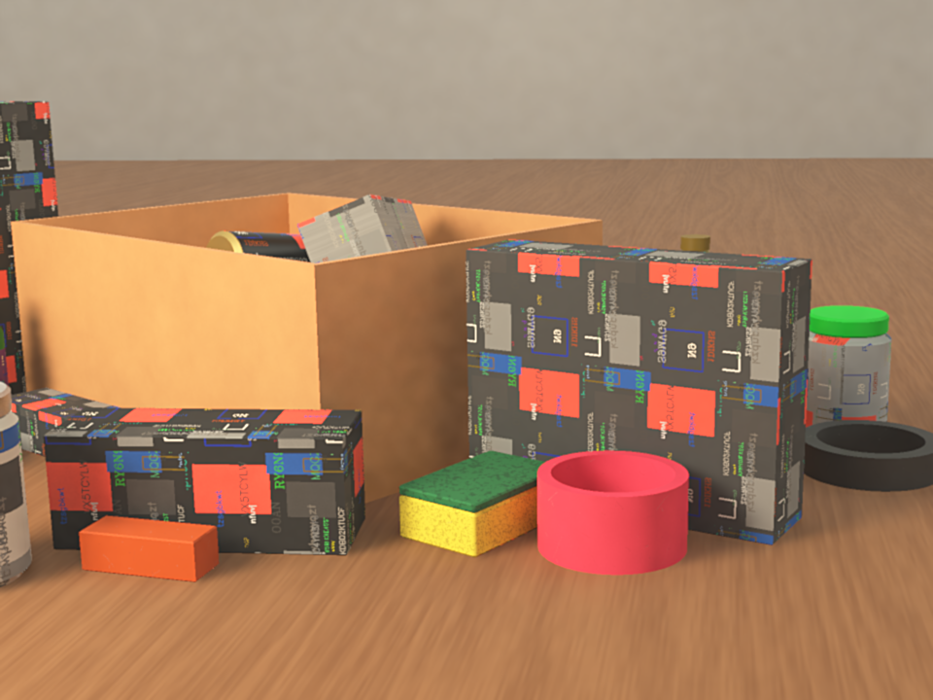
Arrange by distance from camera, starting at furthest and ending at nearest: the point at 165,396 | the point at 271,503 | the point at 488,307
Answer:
1. the point at 165,396
2. the point at 488,307
3. the point at 271,503

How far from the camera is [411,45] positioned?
4.084 m

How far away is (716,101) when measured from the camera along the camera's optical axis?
12.927ft

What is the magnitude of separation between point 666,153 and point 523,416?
3.242 metres

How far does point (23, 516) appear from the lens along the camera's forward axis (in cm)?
76.6

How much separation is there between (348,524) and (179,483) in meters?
0.107

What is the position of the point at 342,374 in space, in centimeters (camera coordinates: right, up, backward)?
(-8.2, -1.6, -86.1)

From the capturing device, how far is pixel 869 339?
3.279ft

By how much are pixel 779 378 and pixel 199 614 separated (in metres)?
0.366

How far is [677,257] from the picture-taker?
0.827 m

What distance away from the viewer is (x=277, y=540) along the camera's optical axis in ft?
2.620

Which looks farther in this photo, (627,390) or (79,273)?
(79,273)

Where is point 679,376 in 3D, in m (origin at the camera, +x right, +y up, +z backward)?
(0.134, -0.017, -0.812)

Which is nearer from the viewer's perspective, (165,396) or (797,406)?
(797,406)

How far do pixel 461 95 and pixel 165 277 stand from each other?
10.600ft

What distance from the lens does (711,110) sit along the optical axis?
3.949 m

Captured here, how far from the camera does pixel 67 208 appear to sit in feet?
9.351

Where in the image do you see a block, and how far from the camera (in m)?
(150, 548), 0.763 m
